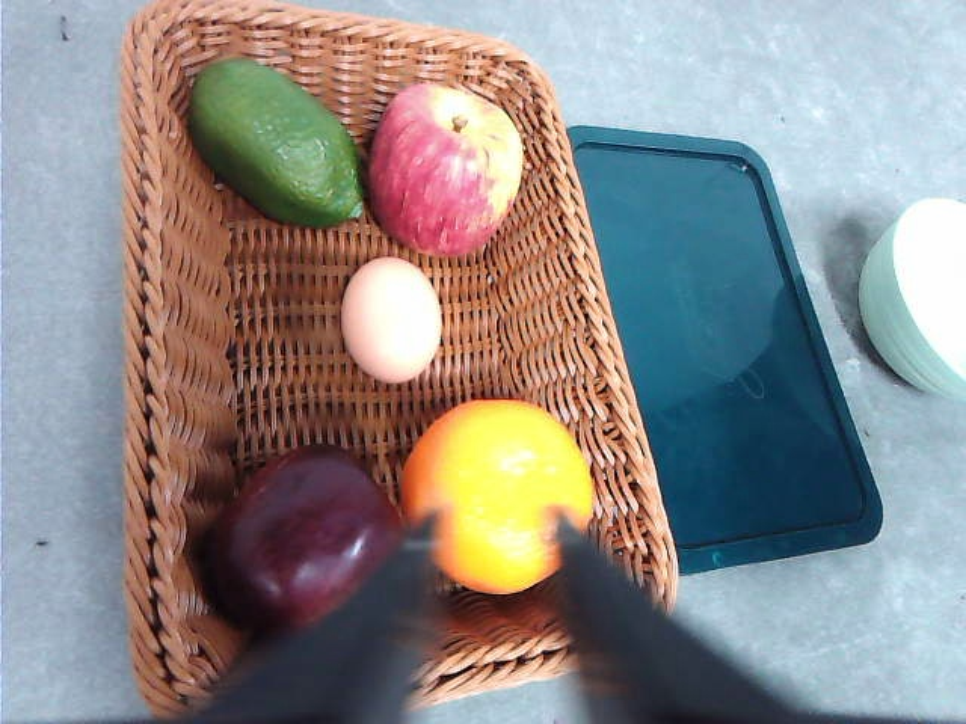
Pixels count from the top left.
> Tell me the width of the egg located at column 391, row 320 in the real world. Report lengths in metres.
0.04
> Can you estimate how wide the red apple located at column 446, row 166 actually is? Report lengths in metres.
0.07
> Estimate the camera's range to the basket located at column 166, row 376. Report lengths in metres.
0.24
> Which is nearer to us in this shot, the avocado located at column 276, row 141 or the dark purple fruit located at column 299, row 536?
dark purple fruit
